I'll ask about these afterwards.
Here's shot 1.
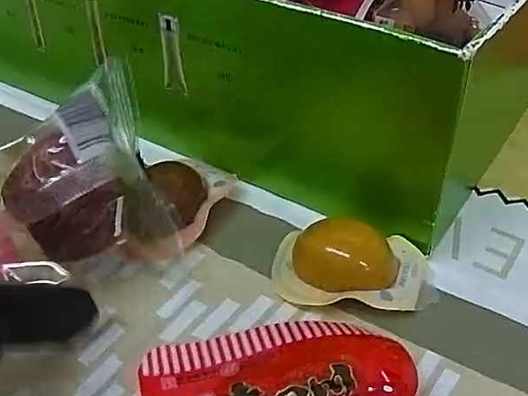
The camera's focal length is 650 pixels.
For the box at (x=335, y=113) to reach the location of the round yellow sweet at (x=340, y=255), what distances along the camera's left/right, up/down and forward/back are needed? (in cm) right 0.1, down 3.9 and forward 0.1
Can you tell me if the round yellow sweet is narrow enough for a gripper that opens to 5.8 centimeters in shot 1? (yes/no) yes
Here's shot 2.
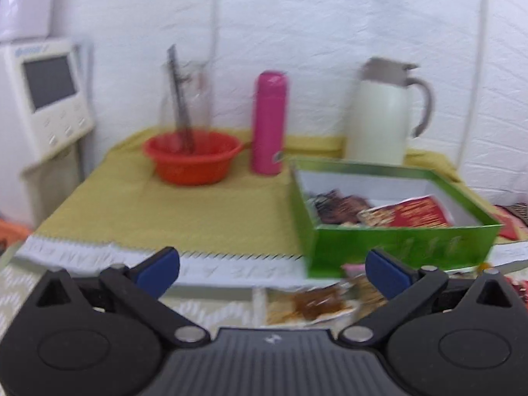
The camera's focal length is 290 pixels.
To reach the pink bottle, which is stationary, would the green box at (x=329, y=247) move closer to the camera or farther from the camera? farther
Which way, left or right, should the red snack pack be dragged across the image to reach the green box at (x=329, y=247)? left
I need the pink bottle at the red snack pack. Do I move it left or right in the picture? right
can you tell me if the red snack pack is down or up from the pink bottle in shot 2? down
